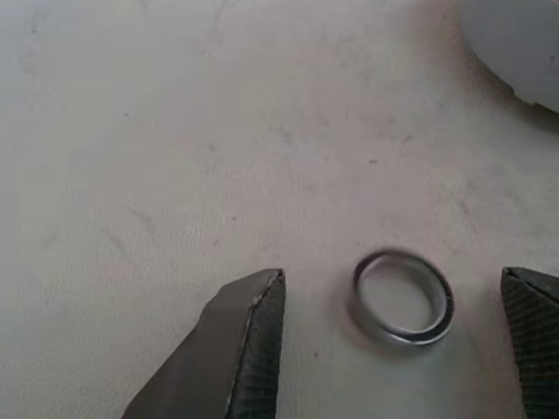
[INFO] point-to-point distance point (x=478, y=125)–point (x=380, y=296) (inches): 2.2
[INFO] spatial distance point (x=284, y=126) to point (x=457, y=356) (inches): 2.8
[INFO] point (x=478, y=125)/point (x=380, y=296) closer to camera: point (x=380, y=296)
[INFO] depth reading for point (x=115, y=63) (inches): 6.2
